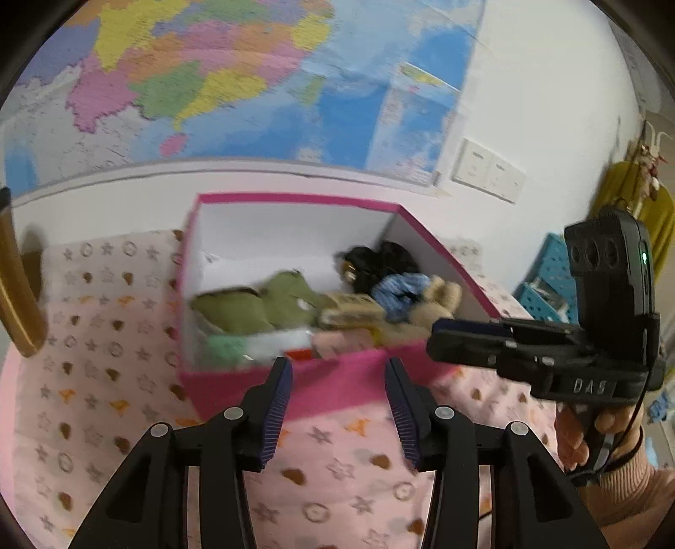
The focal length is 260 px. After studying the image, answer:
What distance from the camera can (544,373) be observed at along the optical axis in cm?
9.0

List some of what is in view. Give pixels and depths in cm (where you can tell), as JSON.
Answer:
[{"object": "green plush", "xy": [270, 306], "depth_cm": 23.9}, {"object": "beige plush", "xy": [439, 300], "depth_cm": 28.9}, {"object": "gold tumbler", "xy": [17, 292]}, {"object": "blue checked scrunchie", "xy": [399, 292], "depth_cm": 31.5}, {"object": "pink box", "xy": [346, 382], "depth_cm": 18.5}, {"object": "black scrunchie", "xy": [380, 260], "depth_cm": 35.5}]

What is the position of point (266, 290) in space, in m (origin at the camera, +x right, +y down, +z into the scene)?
(-0.070, -0.006, 0.245)

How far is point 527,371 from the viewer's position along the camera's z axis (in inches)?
3.86

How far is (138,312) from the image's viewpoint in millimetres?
248

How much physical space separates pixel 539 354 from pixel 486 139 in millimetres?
457

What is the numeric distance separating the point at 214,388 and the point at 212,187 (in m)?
0.272

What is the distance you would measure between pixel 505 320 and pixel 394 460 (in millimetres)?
157

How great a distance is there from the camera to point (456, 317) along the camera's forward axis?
0.292 m

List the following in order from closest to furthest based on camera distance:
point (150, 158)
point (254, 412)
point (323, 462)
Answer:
point (254, 412) → point (323, 462) → point (150, 158)

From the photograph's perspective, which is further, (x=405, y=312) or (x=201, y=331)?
(x=405, y=312)

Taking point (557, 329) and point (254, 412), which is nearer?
point (254, 412)

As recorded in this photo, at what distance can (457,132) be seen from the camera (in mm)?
345

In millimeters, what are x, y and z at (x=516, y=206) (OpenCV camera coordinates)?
(448, -227, 517)

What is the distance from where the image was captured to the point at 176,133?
0.736 feet

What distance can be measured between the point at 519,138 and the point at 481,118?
13.9 centimetres

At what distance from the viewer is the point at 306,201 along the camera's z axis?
32.4 cm

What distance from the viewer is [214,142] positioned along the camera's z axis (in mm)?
255
